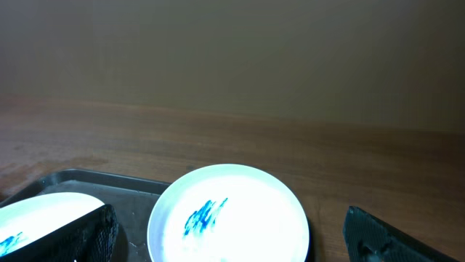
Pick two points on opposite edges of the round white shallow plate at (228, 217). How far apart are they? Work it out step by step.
Physical size ≈ 18.6 cm
Edges: (152, 213), (304, 213)
Size in pixels = 304 − 152 = 152 px
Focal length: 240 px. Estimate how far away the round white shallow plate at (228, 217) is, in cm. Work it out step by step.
Distance from the camera = focal length × physical size ÷ size in pixels = 240 × 18.6 ÷ 152 = 29.4 cm
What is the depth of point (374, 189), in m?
0.384
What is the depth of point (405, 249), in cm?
6.3
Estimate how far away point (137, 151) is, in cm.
46.5
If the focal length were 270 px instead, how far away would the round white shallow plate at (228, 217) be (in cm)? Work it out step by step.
Distance from the camera = focal length × physical size ÷ size in pixels = 270 × 18.6 ÷ 152 = 33.0 cm
